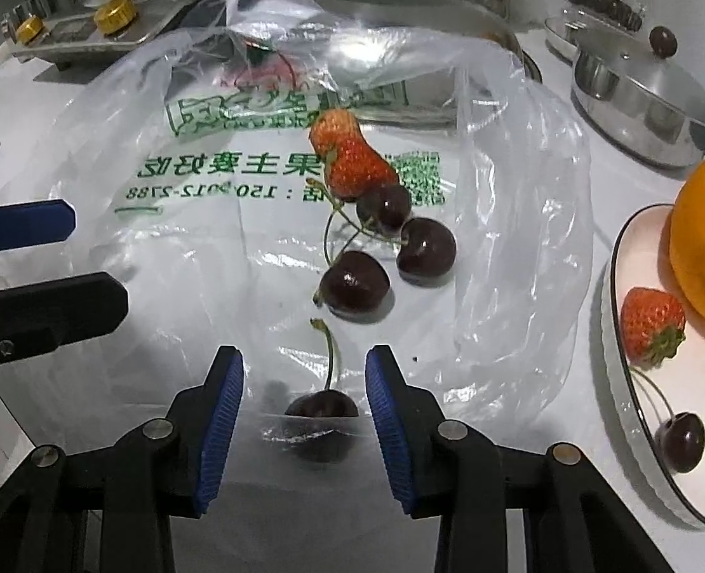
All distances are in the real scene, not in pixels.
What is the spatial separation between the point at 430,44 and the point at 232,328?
0.598 feet

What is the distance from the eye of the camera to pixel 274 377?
15.4cm

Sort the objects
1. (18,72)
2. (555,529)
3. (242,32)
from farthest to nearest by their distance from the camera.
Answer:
(18,72), (242,32), (555,529)

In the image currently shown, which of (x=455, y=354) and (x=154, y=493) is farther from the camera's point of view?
(x=455, y=354)

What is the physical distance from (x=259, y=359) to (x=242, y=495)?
0.188 ft

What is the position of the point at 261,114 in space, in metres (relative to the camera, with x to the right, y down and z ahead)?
(-0.062, -0.121, 0.250)

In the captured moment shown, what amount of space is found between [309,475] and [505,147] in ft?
0.530

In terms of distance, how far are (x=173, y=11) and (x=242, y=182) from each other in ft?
0.619

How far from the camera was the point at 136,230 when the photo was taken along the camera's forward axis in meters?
0.196

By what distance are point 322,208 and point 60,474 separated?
180 mm

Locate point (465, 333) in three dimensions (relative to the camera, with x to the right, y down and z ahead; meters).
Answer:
(0.049, 0.020, 0.162)

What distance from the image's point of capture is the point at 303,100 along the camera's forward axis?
0.796ft

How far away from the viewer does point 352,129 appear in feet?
0.708

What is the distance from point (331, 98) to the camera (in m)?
0.238

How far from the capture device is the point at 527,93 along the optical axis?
6.31 inches

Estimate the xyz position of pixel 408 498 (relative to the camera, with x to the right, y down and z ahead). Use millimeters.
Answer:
(12, 43, 71)

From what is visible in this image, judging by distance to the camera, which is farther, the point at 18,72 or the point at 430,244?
the point at 18,72

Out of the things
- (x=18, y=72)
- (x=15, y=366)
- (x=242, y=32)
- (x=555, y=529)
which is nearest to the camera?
(x=555, y=529)

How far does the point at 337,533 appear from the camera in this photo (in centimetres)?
12.0

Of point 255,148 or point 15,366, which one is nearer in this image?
point 15,366

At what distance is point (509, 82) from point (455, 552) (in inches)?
7.39

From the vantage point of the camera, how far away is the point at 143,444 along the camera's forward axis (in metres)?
0.069

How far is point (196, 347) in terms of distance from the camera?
0.159 meters
